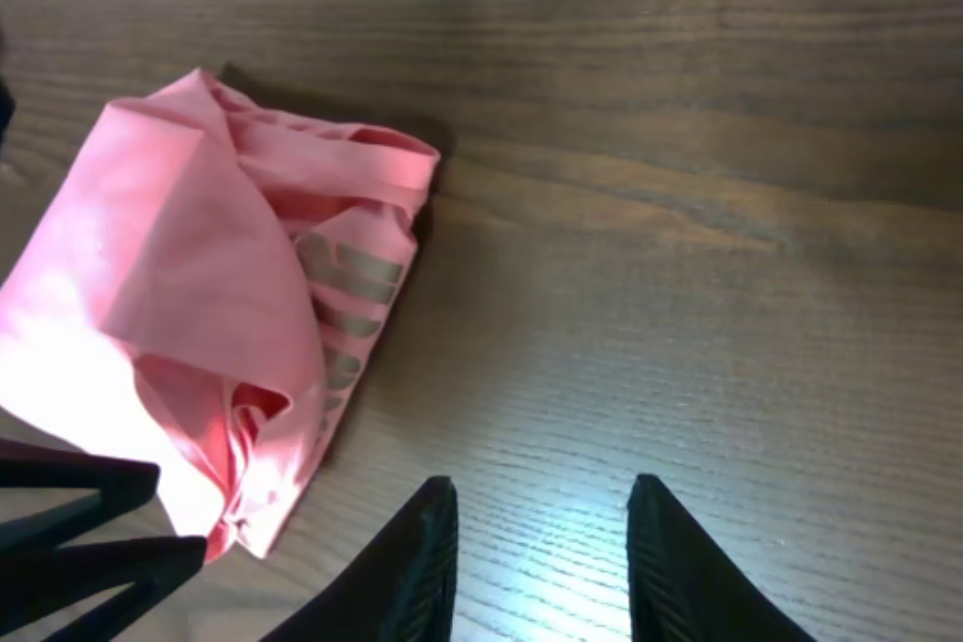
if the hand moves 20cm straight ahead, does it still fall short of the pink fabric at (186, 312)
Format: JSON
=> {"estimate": false}
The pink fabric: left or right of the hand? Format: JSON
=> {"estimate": "left"}
